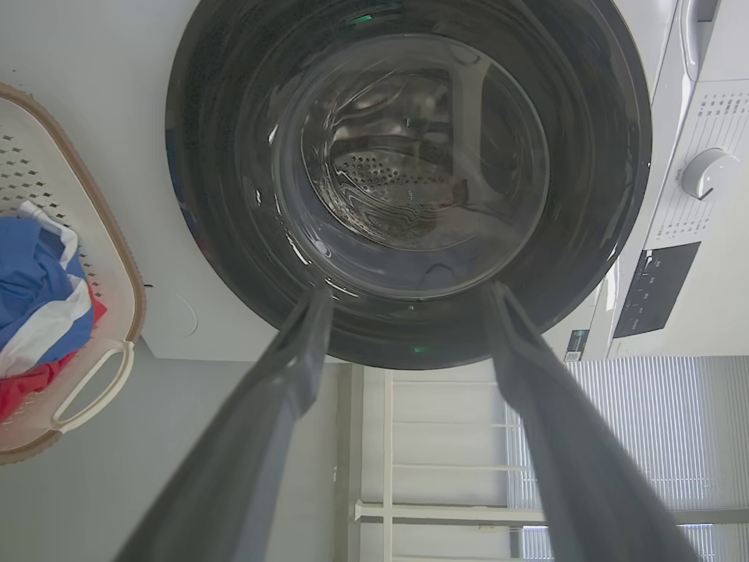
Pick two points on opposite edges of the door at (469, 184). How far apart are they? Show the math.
True span ≈ 49.3 cm
Edges: (173, 184), (645, 184)
Span in pixels = 645 - 173 = 472 px
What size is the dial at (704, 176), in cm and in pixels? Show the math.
True span ≈ 5.8 cm
Edges: (691, 196), (722, 150)
Span in pixels = √((722 - 691)² + (196 - 150)²) = 55 px
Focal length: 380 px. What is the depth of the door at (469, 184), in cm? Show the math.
Depth = focal length · true span / span in pixels = 380 · 49.3 / 472 = 39.7 cm
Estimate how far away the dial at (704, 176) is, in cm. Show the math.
Depth = focal length · true span / span in pixels = 380 · 5.8 / 55 = 40.1 cm
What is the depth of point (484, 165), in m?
0.449
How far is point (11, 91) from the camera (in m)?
0.311
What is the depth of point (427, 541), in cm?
196.4
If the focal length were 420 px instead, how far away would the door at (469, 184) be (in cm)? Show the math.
Depth = focal length · true span / span in pixels = 420 · 49.3 / 472 = 43.9 cm
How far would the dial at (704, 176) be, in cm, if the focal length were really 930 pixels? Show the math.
Depth = focal length · true span / span in pixels = 930 · 5.8 / 55 = 98.1 cm
